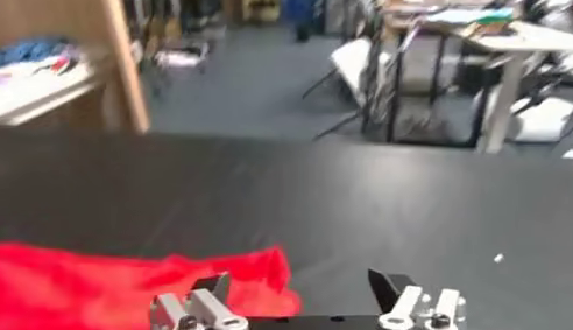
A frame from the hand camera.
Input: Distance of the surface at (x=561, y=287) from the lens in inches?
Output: Approximately 13 in.
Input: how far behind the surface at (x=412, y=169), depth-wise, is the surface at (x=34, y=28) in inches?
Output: Approximately 35 in.
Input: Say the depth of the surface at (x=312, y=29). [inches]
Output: Approximately 245 in.
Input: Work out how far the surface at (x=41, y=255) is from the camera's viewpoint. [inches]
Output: Approximately 14 in.
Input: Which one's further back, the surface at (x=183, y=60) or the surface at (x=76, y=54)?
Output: The surface at (x=183, y=60).
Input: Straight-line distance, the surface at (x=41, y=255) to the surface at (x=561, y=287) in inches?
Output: Approximately 19 in.
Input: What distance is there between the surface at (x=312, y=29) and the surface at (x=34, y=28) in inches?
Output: Approximately 207 in.
